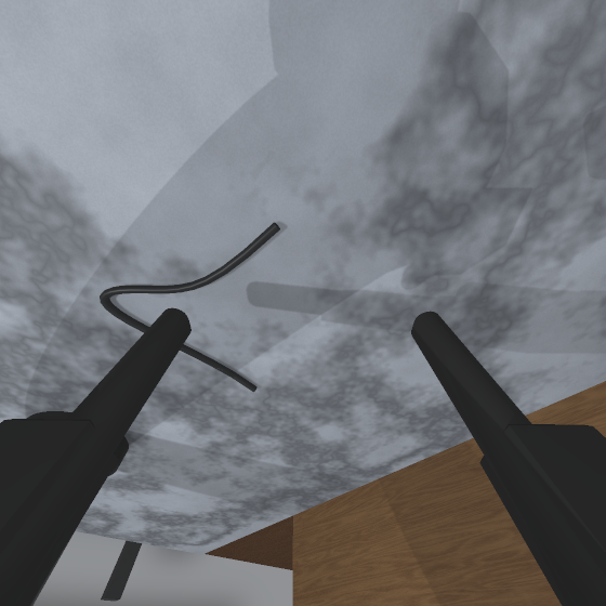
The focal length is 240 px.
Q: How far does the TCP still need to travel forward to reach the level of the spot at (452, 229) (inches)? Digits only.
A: 1.5
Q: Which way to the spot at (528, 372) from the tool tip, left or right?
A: right
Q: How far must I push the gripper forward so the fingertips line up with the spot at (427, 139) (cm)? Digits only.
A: 3.6
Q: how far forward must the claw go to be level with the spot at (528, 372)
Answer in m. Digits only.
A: 0.043
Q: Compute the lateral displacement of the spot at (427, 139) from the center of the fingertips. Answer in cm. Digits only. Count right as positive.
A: +5.7
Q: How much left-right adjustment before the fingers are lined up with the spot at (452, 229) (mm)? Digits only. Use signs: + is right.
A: +83
